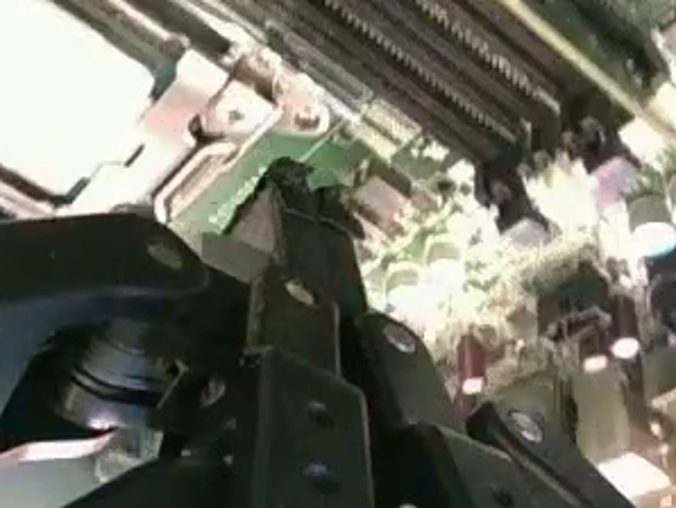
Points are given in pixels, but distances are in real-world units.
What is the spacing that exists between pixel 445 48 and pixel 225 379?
82mm

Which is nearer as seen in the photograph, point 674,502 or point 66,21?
point 66,21

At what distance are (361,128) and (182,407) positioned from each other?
86 mm

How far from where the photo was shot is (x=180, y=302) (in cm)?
11.0

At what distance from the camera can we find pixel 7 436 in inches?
3.92

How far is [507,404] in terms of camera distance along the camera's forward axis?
12.2cm

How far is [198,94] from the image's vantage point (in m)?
0.17

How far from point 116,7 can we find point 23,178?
50 mm

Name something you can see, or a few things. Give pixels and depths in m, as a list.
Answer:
- bright square [21, 75]: 0.168 m

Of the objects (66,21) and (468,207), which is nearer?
(66,21)

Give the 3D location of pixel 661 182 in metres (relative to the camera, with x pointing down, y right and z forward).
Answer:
(-0.014, 0.061, 0.181)

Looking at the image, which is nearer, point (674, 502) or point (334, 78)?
point (334, 78)

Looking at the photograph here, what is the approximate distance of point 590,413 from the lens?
215 mm

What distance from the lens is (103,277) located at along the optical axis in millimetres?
102

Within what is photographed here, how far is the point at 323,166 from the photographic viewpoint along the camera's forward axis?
187mm

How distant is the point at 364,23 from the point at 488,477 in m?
0.09

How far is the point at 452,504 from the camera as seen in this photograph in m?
0.09

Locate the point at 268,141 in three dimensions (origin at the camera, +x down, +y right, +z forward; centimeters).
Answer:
(-2.3, -1.4, 18.3)
